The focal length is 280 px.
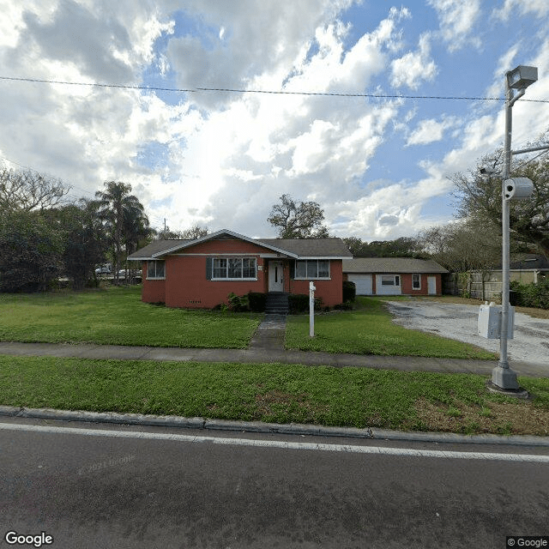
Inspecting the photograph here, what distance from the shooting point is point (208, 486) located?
9.52ft

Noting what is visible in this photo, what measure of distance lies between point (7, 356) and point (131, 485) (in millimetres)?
6269

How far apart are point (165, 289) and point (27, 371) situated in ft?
33.7

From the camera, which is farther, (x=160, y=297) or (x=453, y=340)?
(x=160, y=297)

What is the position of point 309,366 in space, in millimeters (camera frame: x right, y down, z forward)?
(784, 2081, 6371)

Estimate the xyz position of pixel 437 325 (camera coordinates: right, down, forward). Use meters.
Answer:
(7.17, 2.25, 12.46)

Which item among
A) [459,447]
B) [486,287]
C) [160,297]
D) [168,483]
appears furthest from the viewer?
[486,287]

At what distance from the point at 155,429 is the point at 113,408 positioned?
888 mm

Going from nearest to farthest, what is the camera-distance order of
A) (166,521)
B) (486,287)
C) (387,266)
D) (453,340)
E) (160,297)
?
1. (166,521)
2. (453,340)
3. (160,297)
4. (486,287)
5. (387,266)

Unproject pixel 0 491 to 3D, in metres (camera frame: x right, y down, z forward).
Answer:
(-2.71, 2.15, 2.79)

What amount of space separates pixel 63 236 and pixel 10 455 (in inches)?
1122

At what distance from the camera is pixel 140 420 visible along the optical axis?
4184 mm

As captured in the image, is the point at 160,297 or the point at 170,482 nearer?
the point at 170,482

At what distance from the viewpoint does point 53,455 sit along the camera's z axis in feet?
11.2

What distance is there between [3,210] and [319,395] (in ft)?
104

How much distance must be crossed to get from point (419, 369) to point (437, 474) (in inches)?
140

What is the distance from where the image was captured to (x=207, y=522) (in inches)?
97.4

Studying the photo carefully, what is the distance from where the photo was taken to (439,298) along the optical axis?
26.0 m

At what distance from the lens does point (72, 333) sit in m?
9.01

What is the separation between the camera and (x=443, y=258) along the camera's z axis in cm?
3027

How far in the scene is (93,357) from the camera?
6871 millimetres

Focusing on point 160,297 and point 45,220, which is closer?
point 160,297

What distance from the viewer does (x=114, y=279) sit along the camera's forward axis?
1382 inches
